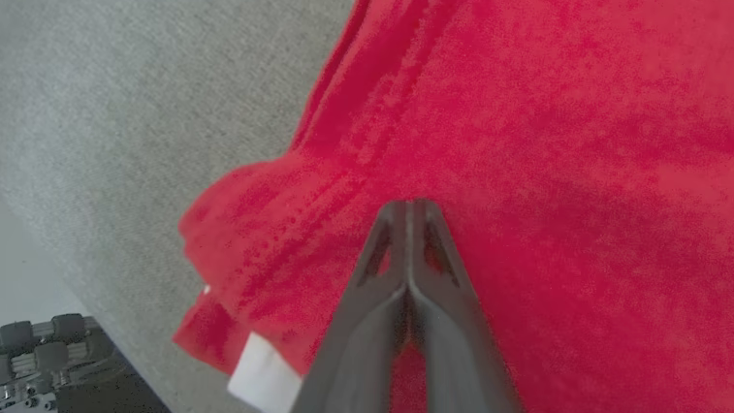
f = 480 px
1. I need to know: is pixel (174,365) over 60 mm from the camera? Answer in JSON.
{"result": true}
2. Please compare pixel (273,43) and pixel (32,96) and say which is nearer to the camera. Answer in JSON.
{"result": "pixel (273,43)"}
3. Give me the depth of pixel (293,7). Give it in mm. Answer in JSON.
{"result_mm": 137}
4. Based on this photo, what's the distance between pixel (167,213) and pixel (273,43) (mm)? Answer in JSON.
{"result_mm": 58}
